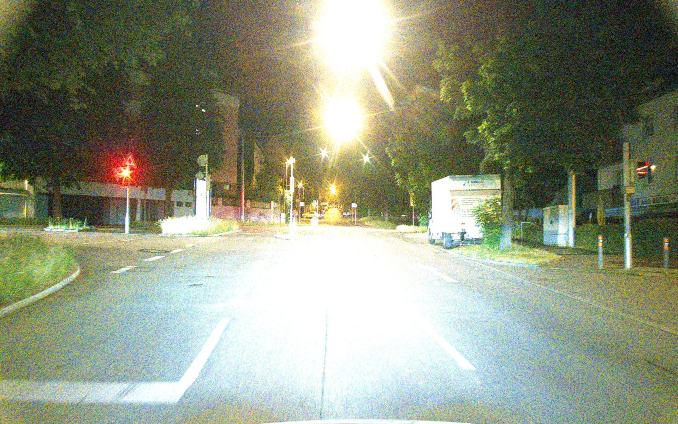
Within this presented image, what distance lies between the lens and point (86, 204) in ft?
171

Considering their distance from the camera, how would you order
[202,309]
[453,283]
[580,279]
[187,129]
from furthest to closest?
[187,129] > [580,279] > [453,283] > [202,309]

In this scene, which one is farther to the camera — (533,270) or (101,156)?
(101,156)

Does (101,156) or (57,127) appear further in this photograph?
(101,156)

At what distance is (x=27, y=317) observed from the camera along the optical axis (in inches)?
308

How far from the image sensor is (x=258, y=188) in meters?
75.1

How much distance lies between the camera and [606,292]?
11354 mm

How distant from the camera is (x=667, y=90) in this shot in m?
31.2

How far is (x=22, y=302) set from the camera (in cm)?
847

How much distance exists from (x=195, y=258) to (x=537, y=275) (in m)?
9.93

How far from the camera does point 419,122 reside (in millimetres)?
35293

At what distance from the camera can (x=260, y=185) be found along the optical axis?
6846 cm

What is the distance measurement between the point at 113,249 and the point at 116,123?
19917 millimetres

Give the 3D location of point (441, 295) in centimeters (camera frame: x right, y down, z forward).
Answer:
(183, 155, 1073)

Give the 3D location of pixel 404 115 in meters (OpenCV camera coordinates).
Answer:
(3.89, -5.83, 37.25)

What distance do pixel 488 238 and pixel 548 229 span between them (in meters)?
5.75

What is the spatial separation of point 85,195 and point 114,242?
27.0m

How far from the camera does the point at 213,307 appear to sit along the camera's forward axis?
8.97 meters

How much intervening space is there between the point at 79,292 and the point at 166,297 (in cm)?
177

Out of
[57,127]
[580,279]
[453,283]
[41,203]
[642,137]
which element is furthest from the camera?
[41,203]

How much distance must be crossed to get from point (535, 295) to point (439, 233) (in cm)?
1750

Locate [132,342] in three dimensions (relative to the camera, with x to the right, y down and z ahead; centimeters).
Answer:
(-244, 146, 656)

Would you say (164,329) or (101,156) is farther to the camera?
(101,156)
